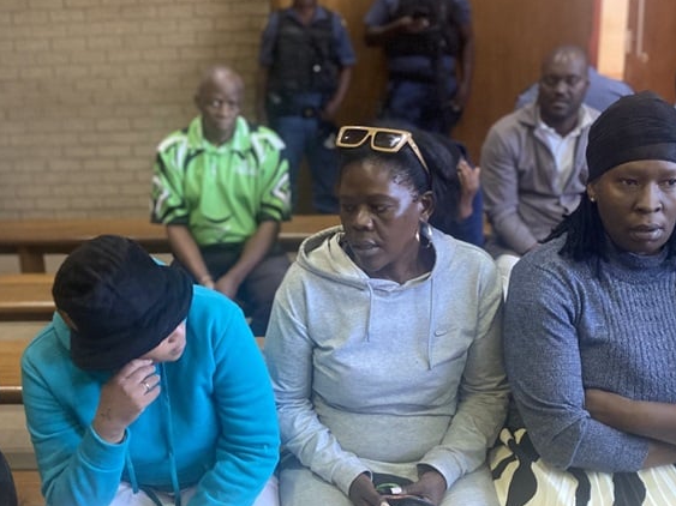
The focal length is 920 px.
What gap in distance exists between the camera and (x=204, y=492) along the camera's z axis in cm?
174

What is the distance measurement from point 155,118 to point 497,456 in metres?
5.01

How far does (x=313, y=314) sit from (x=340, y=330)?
7 centimetres

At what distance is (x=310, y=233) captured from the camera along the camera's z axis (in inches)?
167

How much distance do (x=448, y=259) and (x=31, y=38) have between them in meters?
5.24

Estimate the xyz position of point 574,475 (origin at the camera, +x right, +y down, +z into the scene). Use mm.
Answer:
(470, 445, 1852)

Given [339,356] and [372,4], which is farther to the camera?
[372,4]

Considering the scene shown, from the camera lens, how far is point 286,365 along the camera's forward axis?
2.02 m

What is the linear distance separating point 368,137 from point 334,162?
416cm

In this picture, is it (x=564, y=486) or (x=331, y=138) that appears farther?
(x=331, y=138)

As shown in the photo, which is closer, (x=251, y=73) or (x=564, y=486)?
(x=564, y=486)

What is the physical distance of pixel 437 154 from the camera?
2158mm

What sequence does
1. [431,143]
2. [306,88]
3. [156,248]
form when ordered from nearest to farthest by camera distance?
1. [431,143]
2. [156,248]
3. [306,88]

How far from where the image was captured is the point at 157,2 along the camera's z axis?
250 inches

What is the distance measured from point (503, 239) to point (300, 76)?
275cm

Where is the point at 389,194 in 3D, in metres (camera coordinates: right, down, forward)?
(0.11, -0.12, 1.94)

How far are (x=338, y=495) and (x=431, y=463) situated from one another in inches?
8.1

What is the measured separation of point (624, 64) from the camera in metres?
7.63

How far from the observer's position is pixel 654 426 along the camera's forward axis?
5.86ft

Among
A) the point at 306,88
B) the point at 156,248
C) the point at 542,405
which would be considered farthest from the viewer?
the point at 306,88

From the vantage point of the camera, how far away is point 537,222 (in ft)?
11.9

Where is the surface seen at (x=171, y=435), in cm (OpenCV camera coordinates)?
(-33, 36, 179)

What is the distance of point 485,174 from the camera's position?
12.0 ft
